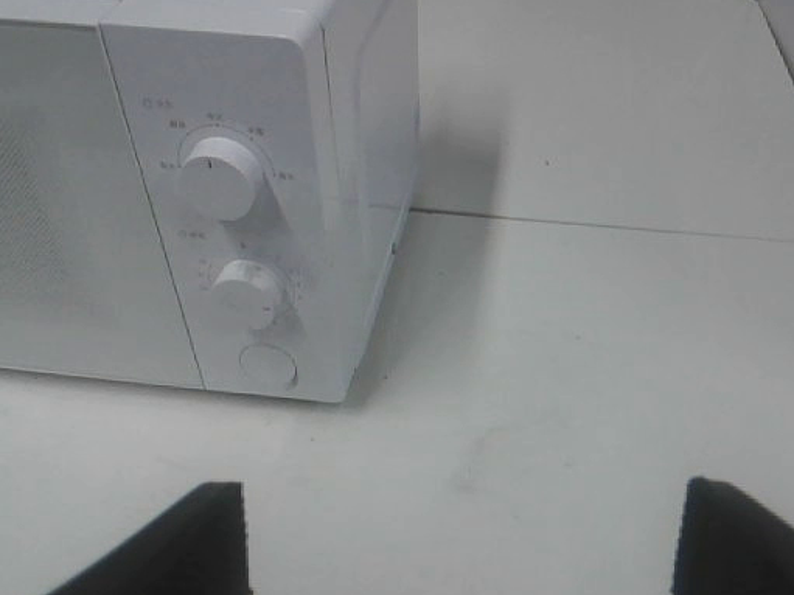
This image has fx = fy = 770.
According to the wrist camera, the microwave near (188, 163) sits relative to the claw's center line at 1.8 centimeters up.
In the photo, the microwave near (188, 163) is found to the left of the gripper.
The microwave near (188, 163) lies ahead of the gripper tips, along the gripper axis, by 26.9 centimeters.
